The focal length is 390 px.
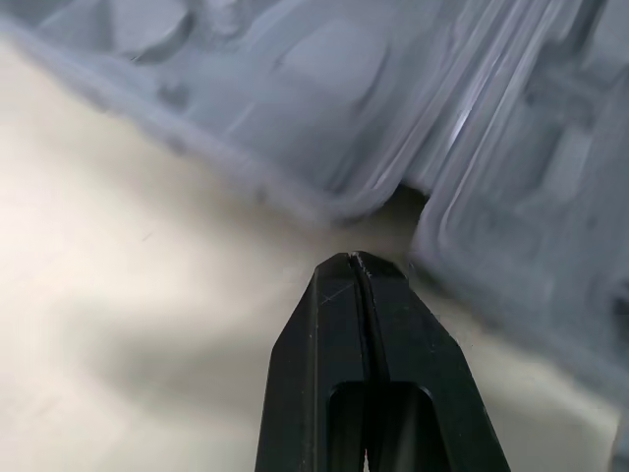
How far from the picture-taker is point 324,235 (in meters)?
0.100

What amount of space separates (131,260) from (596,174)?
133mm

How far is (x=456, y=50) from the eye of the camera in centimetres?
11.2

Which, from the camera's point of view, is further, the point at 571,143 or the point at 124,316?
the point at 571,143

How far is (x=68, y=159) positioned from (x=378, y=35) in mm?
98

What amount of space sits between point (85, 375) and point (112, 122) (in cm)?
6.4

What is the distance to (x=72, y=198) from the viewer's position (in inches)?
3.80

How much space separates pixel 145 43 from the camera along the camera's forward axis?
0.104 m

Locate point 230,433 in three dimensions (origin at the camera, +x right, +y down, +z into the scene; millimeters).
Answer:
(-18, 44, 84)

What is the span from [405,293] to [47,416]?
81mm

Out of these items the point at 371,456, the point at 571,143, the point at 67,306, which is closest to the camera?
the point at 371,456

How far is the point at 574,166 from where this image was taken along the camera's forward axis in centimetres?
11.1

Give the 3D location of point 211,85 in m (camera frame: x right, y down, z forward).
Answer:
(-0.028, -0.041, 0.105)

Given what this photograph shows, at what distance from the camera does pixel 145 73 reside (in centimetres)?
9.9

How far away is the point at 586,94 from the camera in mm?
119

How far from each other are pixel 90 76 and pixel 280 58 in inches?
2.01

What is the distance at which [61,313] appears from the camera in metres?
0.088

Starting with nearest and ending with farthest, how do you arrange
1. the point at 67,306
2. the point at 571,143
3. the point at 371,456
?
the point at 371,456
the point at 67,306
the point at 571,143

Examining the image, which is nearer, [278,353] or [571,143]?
[278,353]

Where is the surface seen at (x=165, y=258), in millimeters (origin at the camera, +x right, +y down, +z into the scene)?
(-37, 6, 95)

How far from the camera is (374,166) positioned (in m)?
0.097

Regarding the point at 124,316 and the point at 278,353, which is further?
the point at 124,316
